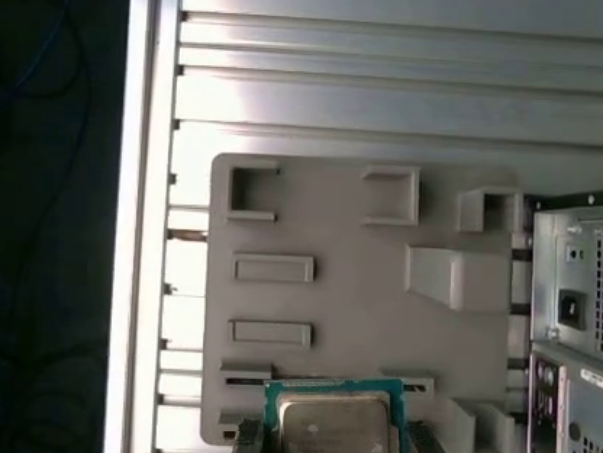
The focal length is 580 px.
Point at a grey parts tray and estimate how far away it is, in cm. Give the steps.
Position in the image: (355, 270)
Endpoints: (206, 301), (525, 318)
Span in pixels = √((525 - 206)² + (318 - 301)²) = 319 px
True span ≈ 23.1 cm
Depth = focal length · true span / span in pixels = 580 · 23.1 / 319 = 42.0 cm
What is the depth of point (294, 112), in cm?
41.8
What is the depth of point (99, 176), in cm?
123.8
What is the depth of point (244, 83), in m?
0.418
